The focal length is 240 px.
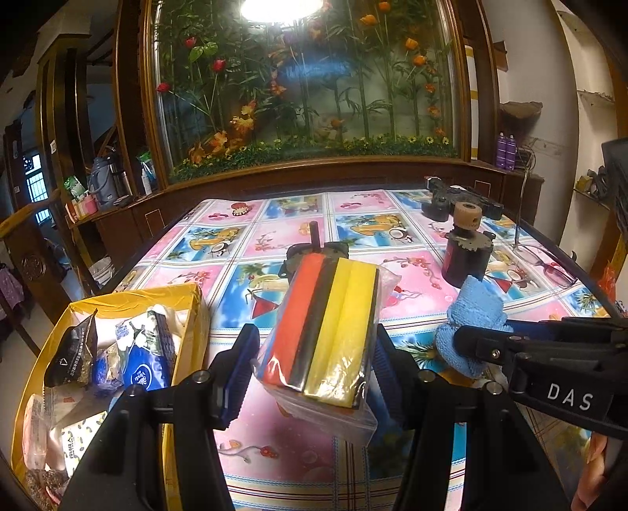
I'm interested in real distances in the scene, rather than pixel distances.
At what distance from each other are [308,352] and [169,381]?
127mm

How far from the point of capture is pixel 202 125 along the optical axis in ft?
3.613

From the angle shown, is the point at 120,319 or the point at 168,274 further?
the point at 168,274

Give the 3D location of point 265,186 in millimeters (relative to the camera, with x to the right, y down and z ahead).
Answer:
(-256, -417, 1230)

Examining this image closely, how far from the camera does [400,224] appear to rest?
405 millimetres

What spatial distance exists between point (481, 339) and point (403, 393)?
7.5 centimetres

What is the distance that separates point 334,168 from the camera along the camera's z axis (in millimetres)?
1178

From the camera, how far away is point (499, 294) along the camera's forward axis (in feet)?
0.748

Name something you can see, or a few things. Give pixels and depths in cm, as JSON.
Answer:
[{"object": "open yellow bag", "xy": [117, 298], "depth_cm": 22.4}, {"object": "desk", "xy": [412, 279], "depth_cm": 27.4}]

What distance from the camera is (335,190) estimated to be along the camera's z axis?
602 millimetres

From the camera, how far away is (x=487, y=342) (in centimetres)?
10.3

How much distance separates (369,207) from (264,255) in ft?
0.833

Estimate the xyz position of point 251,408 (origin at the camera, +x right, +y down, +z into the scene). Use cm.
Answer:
(-4.8, 11.1, 16.0)

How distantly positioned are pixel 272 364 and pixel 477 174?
1.513m

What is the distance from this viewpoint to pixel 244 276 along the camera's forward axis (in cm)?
31.5

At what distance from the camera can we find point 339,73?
98.2 cm

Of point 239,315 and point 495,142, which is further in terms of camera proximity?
point 495,142

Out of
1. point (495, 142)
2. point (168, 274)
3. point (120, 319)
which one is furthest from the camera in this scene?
point (495, 142)
